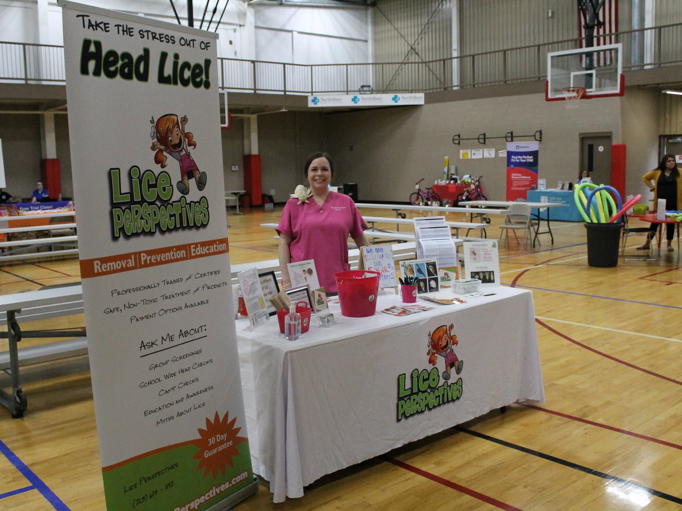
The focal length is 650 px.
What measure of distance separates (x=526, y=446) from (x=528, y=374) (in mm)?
583

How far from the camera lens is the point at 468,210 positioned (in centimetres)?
1093

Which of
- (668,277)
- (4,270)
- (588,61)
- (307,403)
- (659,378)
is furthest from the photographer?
(588,61)

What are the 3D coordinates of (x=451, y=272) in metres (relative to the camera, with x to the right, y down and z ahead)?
(0.65, 0.10, 3.86)

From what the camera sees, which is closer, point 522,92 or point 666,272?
point 666,272

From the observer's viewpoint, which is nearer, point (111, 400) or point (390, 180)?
point (111, 400)

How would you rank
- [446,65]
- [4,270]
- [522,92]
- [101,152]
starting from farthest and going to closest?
[446,65] > [522,92] > [4,270] > [101,152]

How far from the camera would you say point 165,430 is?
255cm

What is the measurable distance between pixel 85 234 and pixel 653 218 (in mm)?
8351

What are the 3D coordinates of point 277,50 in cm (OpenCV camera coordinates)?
(-211, -683, 2161)

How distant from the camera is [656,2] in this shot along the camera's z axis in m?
16.2

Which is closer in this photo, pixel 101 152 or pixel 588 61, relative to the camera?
pixel 101 152

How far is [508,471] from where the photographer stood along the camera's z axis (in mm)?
3106

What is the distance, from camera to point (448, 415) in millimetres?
3462

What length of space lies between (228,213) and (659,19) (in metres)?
12.8

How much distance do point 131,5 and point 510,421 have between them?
1823cm

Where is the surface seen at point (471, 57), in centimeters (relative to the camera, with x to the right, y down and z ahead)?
(391, -597, 1958)

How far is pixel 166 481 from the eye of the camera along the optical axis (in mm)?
2541

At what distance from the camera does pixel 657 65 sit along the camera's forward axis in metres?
15.1

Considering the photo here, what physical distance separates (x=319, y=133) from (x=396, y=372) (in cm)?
2187

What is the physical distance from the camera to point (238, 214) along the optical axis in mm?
19632

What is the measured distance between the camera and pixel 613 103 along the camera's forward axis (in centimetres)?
1540

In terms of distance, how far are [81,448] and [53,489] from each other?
0.50 m
